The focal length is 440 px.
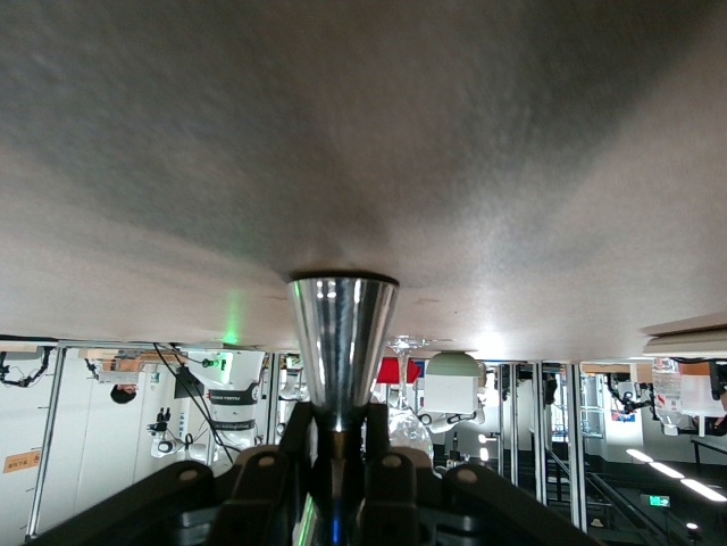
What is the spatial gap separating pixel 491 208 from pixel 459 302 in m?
0.123

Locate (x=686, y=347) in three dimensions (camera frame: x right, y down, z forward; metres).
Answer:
(0.219, 0.048, 0.300)

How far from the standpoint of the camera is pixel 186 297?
0.707ft

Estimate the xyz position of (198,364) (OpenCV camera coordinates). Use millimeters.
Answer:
(-442, 226, 1148)

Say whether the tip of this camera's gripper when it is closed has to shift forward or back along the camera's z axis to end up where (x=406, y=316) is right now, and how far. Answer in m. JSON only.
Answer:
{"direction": "forward", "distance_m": 0.098}

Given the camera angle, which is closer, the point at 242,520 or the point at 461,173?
the point at 461,173

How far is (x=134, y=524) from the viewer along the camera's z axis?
0.306 feet

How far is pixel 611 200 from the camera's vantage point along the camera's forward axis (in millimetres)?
75

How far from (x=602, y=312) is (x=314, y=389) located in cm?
16.1

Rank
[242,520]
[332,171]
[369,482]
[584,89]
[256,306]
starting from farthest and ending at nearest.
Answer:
[256,306]
[369,482]
[242,520]
[332,171]
[584,89]

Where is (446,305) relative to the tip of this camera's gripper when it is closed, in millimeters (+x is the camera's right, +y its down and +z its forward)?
(48, -49, 45)

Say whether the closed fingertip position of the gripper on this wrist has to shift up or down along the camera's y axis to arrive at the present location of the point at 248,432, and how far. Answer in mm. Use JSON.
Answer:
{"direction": "down", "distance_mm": 336}

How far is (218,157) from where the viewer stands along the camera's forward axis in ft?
0.208

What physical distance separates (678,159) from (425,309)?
0.175 metres

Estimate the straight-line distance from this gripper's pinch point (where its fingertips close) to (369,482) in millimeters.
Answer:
58

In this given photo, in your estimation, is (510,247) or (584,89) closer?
(584,89)

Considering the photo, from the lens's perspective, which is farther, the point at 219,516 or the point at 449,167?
the point at 219,516

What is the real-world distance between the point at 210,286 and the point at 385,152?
0.137m

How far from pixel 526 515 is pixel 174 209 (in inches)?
3.86

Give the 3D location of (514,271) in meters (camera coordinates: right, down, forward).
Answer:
(0.044, -0.002, 0.132)

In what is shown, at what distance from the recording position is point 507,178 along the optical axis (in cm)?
6.7

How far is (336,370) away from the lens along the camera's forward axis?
5.31 inches

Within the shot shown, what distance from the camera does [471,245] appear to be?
4.18 inches

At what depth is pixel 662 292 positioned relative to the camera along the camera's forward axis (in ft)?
0.531

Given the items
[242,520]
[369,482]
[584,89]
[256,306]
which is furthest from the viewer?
[256,306]

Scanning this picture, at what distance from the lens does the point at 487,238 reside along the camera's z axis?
10.0cm

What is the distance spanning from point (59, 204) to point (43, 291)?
15.8 cm
